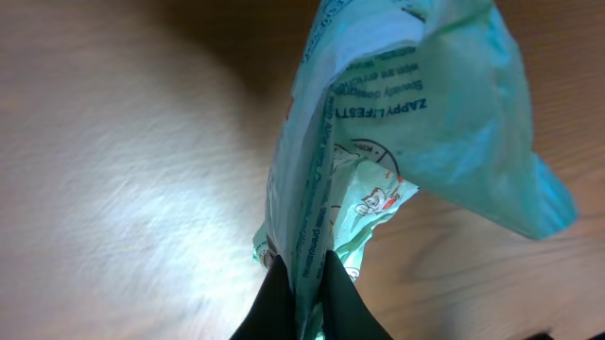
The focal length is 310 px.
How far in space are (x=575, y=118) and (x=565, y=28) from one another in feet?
0.26

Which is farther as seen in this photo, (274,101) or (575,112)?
(575,112)

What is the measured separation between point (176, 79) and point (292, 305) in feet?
0.39

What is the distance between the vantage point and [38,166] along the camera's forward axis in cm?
13.7

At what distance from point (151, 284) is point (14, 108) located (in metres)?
0.11

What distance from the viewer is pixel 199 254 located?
180 millimetres

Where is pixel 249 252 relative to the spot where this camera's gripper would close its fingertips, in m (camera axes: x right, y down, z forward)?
(-0.031, 0.017, 0.096)

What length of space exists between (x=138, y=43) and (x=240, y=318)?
0.18m

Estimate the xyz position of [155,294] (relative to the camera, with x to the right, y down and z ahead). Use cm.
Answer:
(-8.5, 7.4, 18.0)

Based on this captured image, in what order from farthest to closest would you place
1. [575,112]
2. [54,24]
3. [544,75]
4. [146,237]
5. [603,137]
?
[603,137]
[575,112]
[544,75]
[146,237]
[54,24]

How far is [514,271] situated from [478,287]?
0.04 meters

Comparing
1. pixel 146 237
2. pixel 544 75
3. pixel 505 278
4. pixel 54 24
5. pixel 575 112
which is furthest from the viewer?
pixel 505 278

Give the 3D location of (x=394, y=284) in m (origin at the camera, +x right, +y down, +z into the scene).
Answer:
(0.077, 0.094, 0.248)

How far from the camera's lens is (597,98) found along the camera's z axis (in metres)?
0.24

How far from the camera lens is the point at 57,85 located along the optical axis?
0.13 m

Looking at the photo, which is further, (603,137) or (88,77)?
(603,137)

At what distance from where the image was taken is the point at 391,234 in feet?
0.74

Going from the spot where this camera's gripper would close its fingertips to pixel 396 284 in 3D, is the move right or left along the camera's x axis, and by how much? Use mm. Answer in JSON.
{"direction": "right", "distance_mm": 79}

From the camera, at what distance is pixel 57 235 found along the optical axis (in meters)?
0.15

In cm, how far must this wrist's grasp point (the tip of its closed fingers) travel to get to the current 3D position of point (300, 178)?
3.7

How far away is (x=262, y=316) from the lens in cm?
6.1

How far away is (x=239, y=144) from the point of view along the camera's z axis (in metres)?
0.16

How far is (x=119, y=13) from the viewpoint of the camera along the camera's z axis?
127mm

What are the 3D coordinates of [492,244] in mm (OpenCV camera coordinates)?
(172, 67, 271)

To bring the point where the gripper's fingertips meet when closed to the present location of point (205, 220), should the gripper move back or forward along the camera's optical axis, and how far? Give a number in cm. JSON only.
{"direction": "forward", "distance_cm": 7.9}

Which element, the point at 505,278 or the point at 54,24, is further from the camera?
the point at 505,278

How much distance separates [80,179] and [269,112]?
0.317 ft
